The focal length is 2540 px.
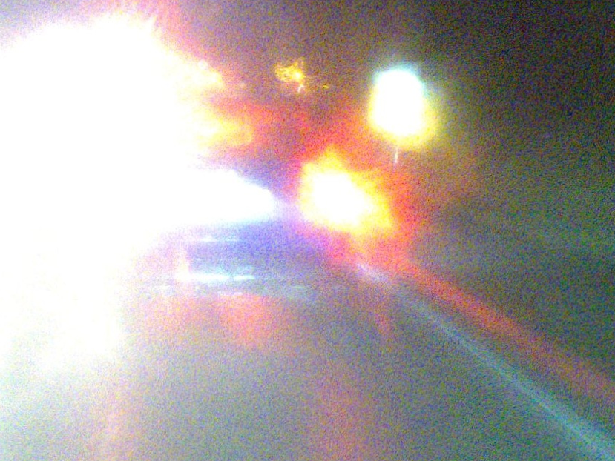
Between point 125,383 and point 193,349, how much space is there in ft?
1.67

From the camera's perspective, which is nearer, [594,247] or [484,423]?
[484,423]

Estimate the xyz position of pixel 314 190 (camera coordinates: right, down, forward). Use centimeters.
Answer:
(4, -26, 1679)

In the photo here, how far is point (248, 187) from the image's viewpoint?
16.7m

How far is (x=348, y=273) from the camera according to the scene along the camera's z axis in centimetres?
1674

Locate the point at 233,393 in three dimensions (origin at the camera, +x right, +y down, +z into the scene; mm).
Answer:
(-413, 902, 14214)

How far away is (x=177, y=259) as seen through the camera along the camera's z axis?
1673 cm

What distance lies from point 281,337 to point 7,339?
1.95 metres

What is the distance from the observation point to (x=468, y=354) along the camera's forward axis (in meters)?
16.9

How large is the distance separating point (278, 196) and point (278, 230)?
0.22m

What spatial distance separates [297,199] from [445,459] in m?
5.15

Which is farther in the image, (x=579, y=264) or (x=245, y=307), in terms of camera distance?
(x=579, y=264)

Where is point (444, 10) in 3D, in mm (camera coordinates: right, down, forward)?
(3456, -5495, 63816)

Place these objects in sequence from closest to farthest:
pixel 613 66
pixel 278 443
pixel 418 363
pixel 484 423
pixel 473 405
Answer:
1. pixel 278 443
2. pixel 484 423
3. pixel 473 405
4. pixel 418 363
5. pixel 613 66

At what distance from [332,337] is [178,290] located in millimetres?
1071

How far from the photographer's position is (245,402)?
45.9ft

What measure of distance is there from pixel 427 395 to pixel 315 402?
33.1 inches

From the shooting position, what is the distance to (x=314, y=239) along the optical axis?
55.1ft

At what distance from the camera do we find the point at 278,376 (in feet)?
54.8

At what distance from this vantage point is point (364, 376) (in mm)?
16659

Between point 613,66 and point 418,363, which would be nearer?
point 418,363

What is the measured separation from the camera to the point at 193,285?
16812 millimetres

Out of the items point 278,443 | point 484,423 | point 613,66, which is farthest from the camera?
point 613,66
